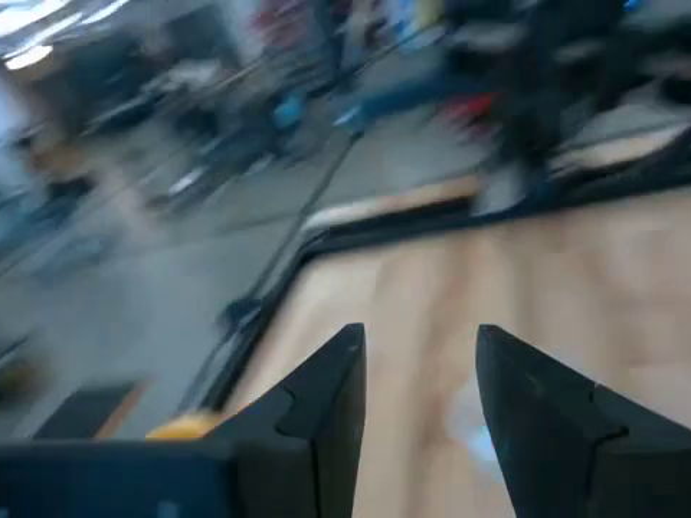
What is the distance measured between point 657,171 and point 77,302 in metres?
3.759

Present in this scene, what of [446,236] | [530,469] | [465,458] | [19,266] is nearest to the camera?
[530,469]

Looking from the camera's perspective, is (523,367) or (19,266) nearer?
(523,367)

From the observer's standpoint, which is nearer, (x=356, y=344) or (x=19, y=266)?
(x=356, y=344)

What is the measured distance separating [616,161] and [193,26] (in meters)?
4.003

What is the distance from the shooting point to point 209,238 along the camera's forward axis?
3.531 meters

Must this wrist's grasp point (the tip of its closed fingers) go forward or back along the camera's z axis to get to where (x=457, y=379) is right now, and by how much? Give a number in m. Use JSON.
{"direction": "forward", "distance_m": 0.317}

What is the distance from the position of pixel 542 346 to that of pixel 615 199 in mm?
262

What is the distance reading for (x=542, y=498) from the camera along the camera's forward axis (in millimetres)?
71

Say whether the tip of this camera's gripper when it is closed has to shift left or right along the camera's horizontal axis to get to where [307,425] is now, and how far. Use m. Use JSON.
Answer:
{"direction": "left", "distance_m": 0.023}

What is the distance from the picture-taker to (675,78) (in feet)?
0.949

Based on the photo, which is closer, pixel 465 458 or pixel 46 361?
pixel 465 458

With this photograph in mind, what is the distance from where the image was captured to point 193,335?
2438 mm

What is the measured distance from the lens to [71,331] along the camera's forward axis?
3.084m

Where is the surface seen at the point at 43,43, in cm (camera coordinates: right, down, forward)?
(-238.2, -170.6, 387.8)

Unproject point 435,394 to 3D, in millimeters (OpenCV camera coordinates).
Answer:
(83, 125, 422)

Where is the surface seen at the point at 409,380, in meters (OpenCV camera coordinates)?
(0.063, 0.119, 0.450)

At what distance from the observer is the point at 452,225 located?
0.654m

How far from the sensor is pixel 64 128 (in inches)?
163.75

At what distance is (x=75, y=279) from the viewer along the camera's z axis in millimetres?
3930

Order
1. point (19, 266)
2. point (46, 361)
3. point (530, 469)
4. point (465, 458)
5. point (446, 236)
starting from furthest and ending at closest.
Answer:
point (19, 266) > point (46, 361) > point (446, 236) > point (465, 458) > point (530, 469)

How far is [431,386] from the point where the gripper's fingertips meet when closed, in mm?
344

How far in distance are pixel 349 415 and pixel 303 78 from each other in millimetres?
4148

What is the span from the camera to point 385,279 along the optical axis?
2.034 feet

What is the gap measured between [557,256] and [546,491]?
0.490 m

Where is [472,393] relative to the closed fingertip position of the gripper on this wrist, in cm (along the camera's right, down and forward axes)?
(9.5, 9.9, 29.7)

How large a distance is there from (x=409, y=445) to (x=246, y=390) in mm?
224
